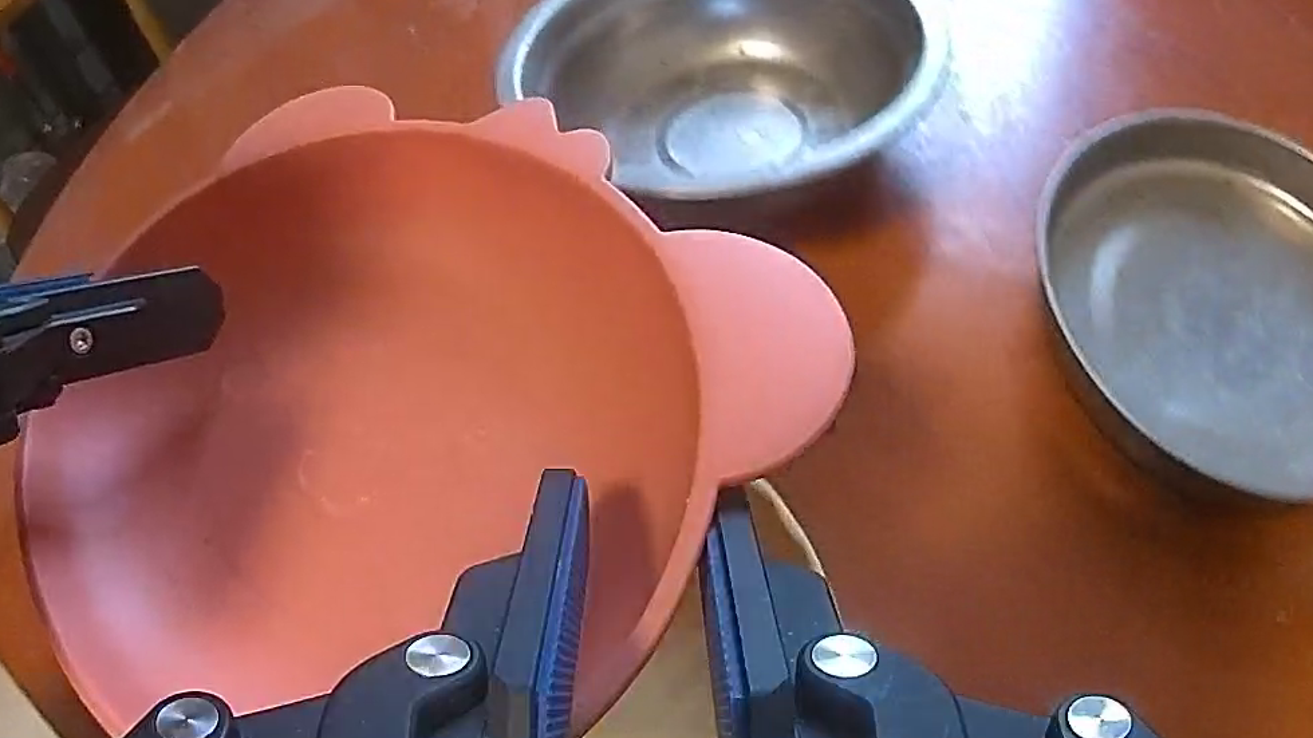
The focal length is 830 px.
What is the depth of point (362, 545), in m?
0.15
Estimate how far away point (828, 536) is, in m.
0.19
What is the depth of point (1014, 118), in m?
0.27
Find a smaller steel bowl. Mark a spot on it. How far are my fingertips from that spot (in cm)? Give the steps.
Where the fingertips would meet: at (657, 507), depth ≈ 12.9 cm
Smaller steel bowl: at (757, 63), depth ≈ 30.6 cm
Forward = object depth - fingertip depth = 30.6 - 12.9 = 17.7 cm
Right of the fingertips ≈ 4.0 cm
Down from the fingertips ≈ -11.9 cm
Distance = sqrt(forward^2 + right^2 + down^2) = sqrt(17.7^2 + 4.0^2 + (-11.9)^2) = 21.7 cm
